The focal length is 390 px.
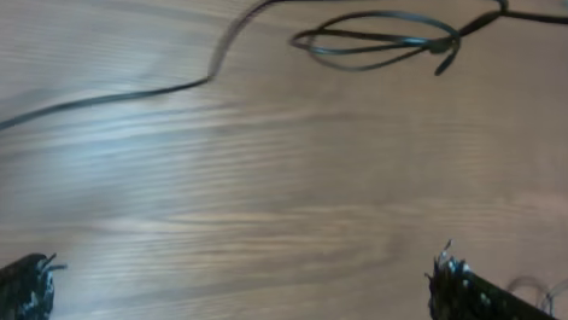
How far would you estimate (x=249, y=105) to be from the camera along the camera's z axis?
17.24 inches

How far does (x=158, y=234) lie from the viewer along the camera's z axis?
38.2 cm

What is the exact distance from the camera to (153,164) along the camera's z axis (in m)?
0.38

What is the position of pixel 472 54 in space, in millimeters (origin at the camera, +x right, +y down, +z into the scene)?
(304, -171, 656)

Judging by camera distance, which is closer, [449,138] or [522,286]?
[449,138]

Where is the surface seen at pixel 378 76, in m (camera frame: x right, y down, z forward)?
(0.127, -0.114, 0.544)

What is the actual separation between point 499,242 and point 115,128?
2.066 ft

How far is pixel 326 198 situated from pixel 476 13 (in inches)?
16.99

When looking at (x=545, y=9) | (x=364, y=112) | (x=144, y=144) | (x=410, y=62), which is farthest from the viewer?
(x=545, y=9)

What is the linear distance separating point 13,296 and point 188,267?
1.101ft

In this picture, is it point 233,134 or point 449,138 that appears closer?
point 233,134

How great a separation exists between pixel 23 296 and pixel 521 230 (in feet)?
2.61

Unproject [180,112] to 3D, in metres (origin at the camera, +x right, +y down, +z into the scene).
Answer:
(-0.107, -0.049, 0.395)

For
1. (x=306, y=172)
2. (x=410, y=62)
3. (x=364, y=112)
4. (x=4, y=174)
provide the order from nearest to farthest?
(x=4, y=174)
(x=306, y=172)
(x=364, y=112)
(x=410, y=62)

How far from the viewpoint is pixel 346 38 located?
516 mm

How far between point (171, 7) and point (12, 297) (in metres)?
0.37

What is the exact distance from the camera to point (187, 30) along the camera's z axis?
0.40m

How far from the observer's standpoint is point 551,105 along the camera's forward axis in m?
0.78

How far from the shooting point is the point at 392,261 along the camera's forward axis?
1.813 ft

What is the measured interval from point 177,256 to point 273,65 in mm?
236

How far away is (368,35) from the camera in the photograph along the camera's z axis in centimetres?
53.6

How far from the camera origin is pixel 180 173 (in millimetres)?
395

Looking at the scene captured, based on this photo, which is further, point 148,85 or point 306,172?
point 306,172
